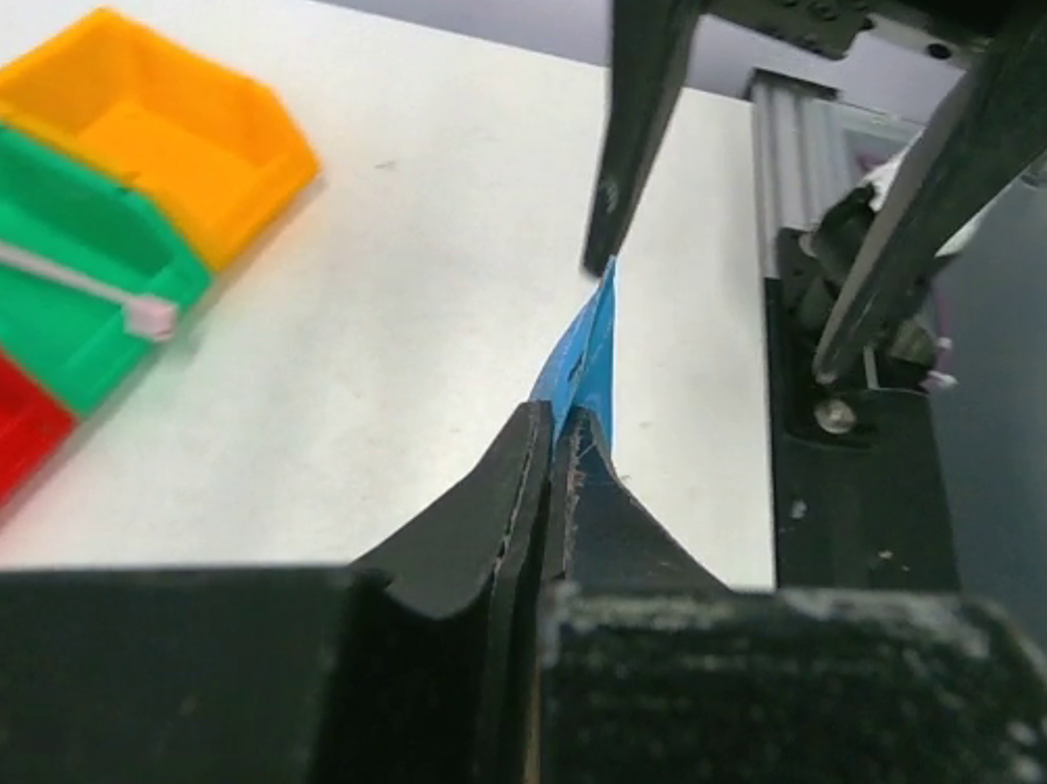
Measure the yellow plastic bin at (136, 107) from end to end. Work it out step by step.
Real size ≈ 18.6 cm
Edges: (45, 43), (282, 207)
Size in pixels = √((282 - 45)² + (207 - 43)²) = 288 px
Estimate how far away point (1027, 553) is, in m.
0.591
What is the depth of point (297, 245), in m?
0.599
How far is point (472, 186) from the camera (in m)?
0.666
